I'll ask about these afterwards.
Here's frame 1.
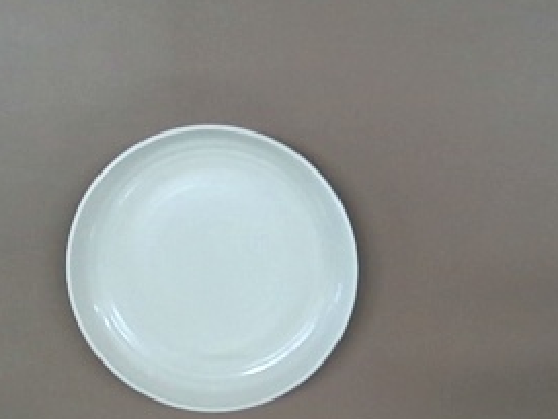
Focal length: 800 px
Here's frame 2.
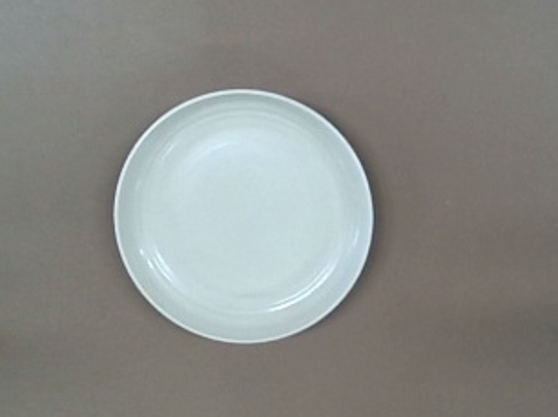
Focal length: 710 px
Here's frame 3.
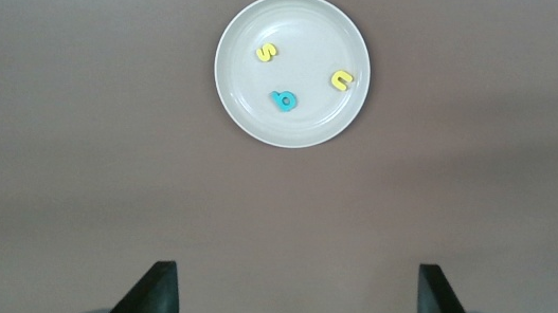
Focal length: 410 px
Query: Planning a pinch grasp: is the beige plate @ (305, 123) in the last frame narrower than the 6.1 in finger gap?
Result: No.
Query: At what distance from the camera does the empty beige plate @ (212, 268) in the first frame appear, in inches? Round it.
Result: 22 in.
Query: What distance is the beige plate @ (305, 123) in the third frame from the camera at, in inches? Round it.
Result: 22 in.
